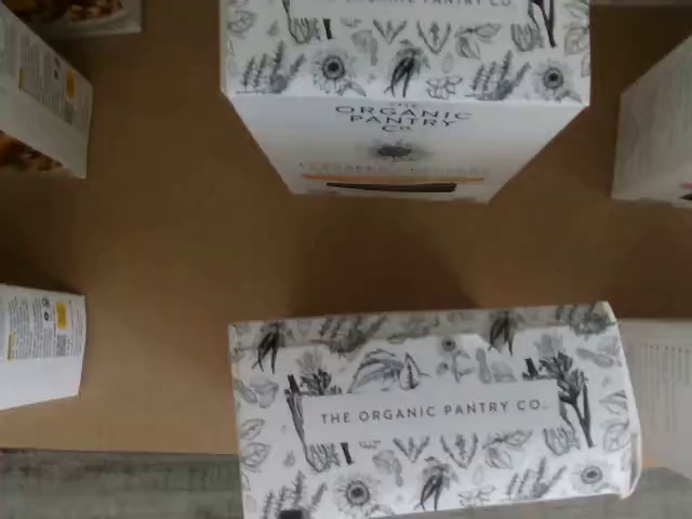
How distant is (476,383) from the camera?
195 millimetres

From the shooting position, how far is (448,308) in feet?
1.27

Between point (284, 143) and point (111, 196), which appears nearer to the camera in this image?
point (284, 143)

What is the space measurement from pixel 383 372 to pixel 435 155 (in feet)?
0.39

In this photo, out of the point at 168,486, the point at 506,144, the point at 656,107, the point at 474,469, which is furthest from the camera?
the point at 168,486

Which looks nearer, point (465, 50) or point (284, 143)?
point (465, 50)

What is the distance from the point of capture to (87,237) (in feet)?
1.28

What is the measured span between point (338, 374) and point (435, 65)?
10.4cm

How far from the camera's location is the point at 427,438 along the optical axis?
0.20m

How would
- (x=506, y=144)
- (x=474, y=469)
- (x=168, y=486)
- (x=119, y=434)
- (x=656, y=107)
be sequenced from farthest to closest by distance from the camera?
1. (x=168, y=486)
2. (x=119, y=434)
3. (x=656, y=107)
4. (x=506, y=144)
5. (x=474, y=469)

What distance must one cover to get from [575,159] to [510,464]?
0.830 feet

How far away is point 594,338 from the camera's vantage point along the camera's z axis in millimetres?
192

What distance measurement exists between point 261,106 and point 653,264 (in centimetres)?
27.1

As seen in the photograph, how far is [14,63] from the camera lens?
30.4 cm

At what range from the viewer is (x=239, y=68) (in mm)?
213

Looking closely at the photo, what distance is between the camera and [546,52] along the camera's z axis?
0.21 m

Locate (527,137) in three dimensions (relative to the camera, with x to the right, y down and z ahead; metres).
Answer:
(0.067, -0.052, 0.255)

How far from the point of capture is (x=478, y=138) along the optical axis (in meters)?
0.26

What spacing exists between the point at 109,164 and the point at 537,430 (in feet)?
1.00

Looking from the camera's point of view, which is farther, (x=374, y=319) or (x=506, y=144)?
(x=506, y=144)

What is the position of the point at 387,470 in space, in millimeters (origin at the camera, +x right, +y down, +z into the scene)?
(10, 60, 197)

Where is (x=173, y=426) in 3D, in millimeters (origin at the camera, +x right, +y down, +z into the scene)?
(-105, 90, 379)

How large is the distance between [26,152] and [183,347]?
13.3 centimetres
